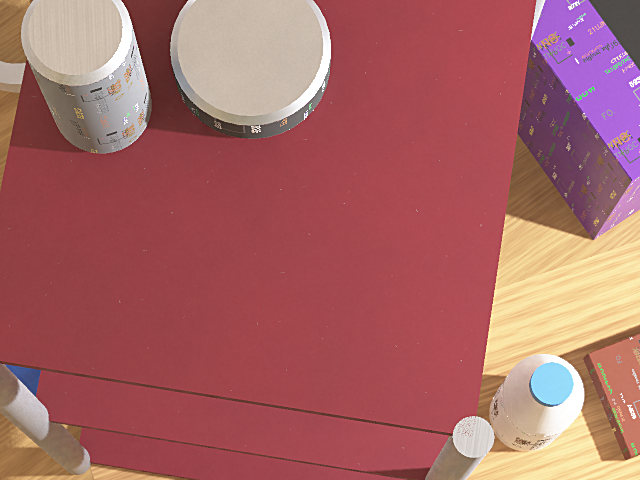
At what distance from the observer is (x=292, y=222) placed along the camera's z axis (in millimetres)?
1075

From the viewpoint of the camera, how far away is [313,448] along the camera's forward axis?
1.306 m

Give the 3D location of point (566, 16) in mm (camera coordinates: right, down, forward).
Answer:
(177, -160, 1443)

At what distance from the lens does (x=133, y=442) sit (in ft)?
5.123

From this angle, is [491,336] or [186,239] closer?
[186,239]

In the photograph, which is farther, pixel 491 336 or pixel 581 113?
pixel 491 336

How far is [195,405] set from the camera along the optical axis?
131.1 cm

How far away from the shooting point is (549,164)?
1.593 metres

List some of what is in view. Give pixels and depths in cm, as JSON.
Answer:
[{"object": "bottle", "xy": [536, 402], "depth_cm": 142.9}]

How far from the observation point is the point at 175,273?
3.507ft

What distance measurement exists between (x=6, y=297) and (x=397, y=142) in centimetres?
22.5

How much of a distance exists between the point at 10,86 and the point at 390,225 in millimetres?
623

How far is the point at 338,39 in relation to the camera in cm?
109.7

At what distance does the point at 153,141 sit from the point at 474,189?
0.573ft

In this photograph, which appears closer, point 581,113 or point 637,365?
point 581,113

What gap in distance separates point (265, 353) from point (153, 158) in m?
0.122

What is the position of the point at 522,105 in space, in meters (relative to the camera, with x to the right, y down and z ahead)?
(0.157, -0.104, 1.562)

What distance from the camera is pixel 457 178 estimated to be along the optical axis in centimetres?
108.1
